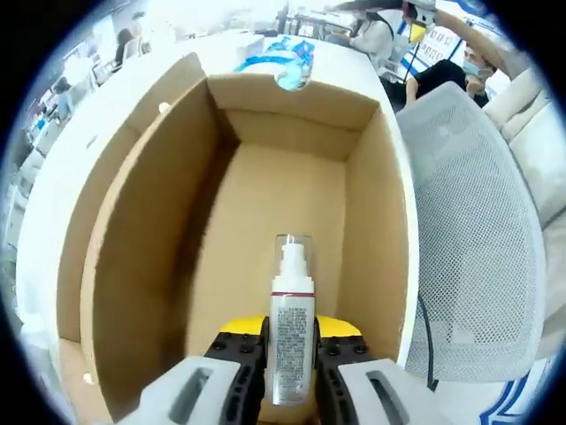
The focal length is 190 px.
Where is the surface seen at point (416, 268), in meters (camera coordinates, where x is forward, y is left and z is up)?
(0.074, -0.060, -0.018)

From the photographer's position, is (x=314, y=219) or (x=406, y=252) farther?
(x=314, y=219)

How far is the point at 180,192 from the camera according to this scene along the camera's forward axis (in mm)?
132

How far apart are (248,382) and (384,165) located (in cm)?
14.0

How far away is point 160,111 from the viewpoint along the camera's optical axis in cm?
13.8

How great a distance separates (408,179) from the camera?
9.0 centimetres

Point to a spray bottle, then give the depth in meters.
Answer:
(292, 328), 0.097 meters

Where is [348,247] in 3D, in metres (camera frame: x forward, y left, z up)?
(0.157, -0.049, -0.014)

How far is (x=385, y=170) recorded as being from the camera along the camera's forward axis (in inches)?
4.26

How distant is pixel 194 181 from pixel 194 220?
3.7cm

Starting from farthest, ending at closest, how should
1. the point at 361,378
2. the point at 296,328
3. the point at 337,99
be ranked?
the point at 337,99, the point at 296,328, the point at 361,378

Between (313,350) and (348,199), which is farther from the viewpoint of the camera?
(348,199)

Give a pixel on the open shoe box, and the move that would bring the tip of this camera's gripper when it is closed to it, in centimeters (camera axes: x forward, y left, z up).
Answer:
(265, 221), offset (4.3, 2.1, 5.9)

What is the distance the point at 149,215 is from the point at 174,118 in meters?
0.072

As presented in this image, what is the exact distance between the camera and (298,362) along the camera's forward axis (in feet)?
0.288

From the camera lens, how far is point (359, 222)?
0.461 feet

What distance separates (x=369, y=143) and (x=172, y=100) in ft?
0.664

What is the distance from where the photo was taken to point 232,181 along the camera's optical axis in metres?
0.176

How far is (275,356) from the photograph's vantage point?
3.53 inches
